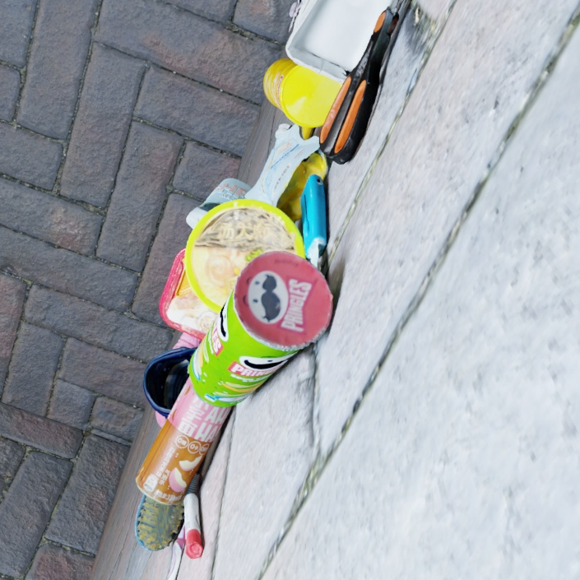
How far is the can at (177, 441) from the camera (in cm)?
83.6
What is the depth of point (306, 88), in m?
0.89
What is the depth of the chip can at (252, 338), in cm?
62.7
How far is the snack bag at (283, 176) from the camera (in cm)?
85.3
